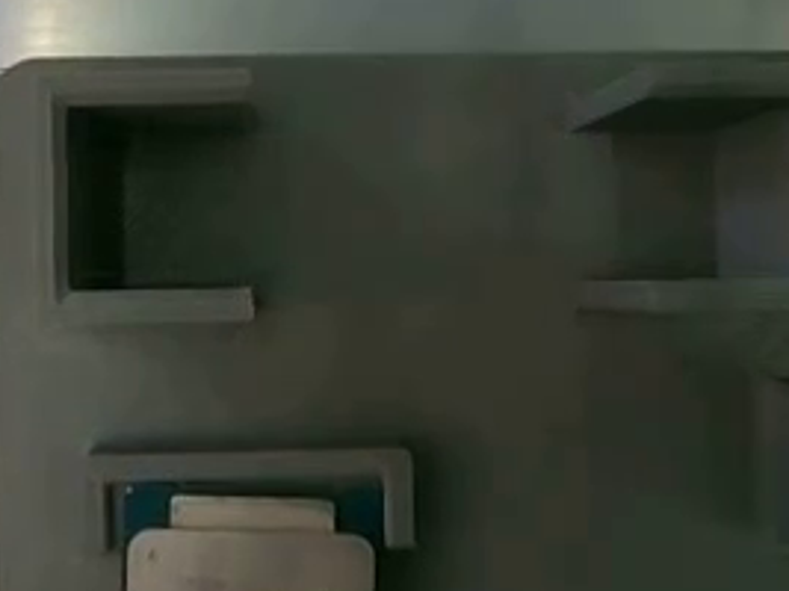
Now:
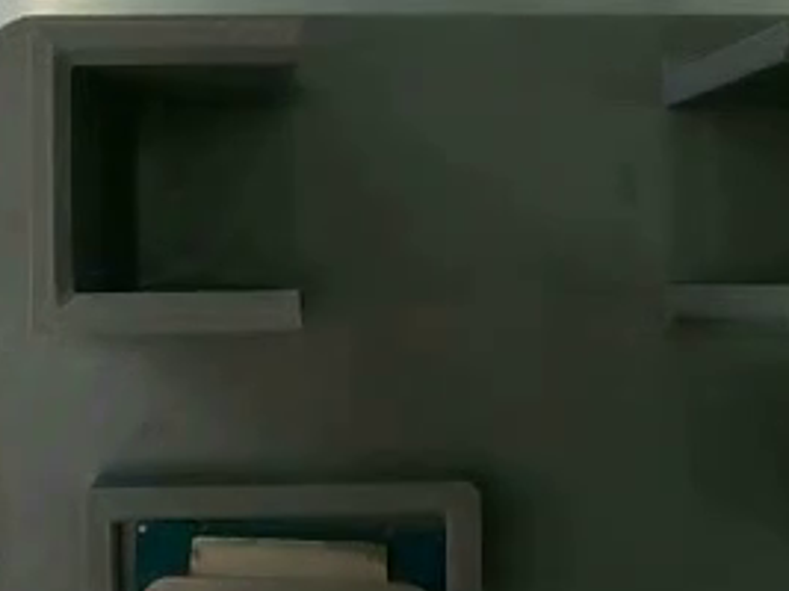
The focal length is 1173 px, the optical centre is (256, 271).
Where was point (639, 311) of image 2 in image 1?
[551, 304]
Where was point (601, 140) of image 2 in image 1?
[516, 159]
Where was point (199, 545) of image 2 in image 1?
[177, 502]
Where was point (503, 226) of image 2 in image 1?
[434, 232]
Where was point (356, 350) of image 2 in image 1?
[310, 339]
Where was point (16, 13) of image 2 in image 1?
[21, 55]
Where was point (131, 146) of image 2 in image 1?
[118, 168]
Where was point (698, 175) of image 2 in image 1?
[600, 188]
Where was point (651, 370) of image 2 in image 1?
[561, 354]
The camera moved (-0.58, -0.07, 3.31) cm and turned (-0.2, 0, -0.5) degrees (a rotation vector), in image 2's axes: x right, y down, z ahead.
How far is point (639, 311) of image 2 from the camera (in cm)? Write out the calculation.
Match in image 1: (551, 304)
Lens distortion: small
With the camera's turn undone = (551, 304) rotated by (0.2, 0, 0.5) degrees = (551, 302)
Disparity in x = 551 − 639 = -88 px
Pixels from centre = 551 − 256 = 295 px
Depth = (focal length × move right − pixels from centre × move ahead) / disparity = (1173 × (-0.58) − 295 × 3.31) / (-88) = (-680.34 − 976.45) / (-88) = -1656.79 / (-88) = 18.8 cm
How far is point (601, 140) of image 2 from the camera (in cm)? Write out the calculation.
Match in image 1: (516, 159)
Lens distortion: small
With the camera's turn undone = (516, 159) rotated by (0.2, 0, 0.5) degrees = (517, 157)
Disparity in x = 517 − 601 = -84 px
Pixels from centre = 517 − 256 = 261 px
Depth = (focal length × move right − pixels from centre × move ahead) / disparity = (1173 × (-0.58) − 261 × 3.31) / (-84) = (-680.34 − 863.91) / (-84) = -1544.25 / (-84) = 18.4 cm
